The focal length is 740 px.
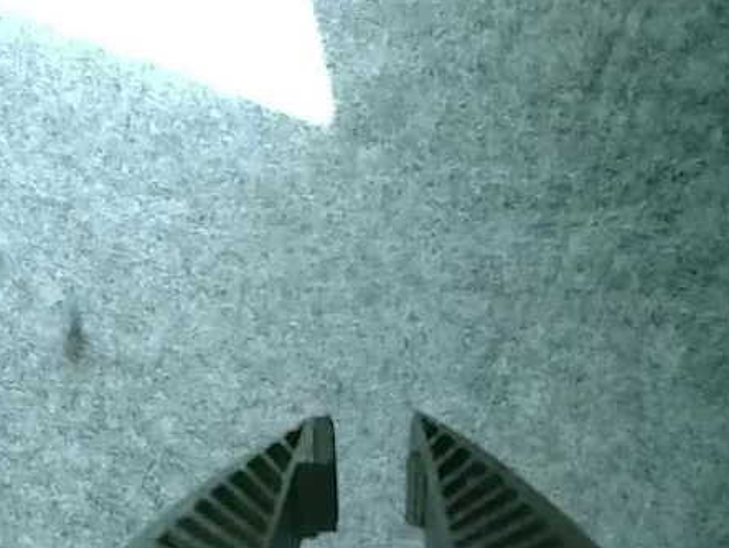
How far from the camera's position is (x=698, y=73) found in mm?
218

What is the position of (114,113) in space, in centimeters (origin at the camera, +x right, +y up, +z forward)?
(-8.2, 5.2, 24.9)

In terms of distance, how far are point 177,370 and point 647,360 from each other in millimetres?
155

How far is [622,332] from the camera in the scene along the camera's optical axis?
22.9 cm

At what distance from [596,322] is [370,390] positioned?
7.6 cm

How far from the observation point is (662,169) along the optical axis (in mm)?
222

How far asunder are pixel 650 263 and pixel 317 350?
10.9 cm

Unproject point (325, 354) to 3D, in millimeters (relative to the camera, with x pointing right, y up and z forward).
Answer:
(-13, -27, 247)

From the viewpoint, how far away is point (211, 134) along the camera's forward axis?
0.245 metres

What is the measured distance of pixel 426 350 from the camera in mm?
241

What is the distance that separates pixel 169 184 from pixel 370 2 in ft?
0.283

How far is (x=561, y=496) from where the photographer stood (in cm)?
23.5

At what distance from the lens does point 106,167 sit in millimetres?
252

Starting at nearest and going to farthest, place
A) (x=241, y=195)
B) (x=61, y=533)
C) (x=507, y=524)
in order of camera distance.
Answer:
(x=507, y=524)
(x=241, y=195)
(x=61, y=533)

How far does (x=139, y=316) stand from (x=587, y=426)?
0.504 feet

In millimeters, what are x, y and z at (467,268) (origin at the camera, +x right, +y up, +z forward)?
(33, 2, 235)

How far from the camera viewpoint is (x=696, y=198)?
0.222 metres

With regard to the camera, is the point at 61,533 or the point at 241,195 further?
the point at 61,533

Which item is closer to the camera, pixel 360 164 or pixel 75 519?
pixel 360 164

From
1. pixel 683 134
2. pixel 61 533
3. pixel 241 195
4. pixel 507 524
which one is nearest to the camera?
pixel 507 524

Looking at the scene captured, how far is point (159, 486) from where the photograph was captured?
0.262 meters

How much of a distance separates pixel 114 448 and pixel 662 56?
219 millimetres
